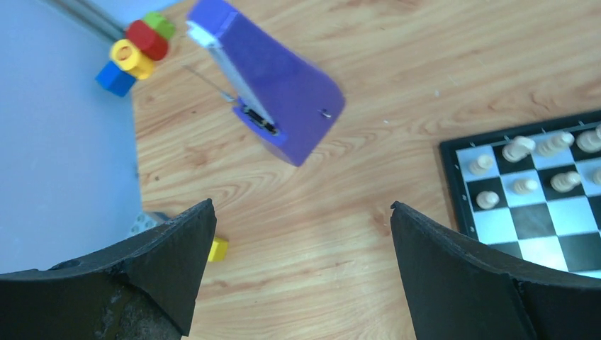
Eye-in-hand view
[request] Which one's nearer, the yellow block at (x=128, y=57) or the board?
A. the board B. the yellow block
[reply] A.
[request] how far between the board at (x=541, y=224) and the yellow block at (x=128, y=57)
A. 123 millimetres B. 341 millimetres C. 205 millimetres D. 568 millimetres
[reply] D.
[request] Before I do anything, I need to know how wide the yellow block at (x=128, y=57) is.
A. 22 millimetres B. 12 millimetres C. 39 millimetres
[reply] C.
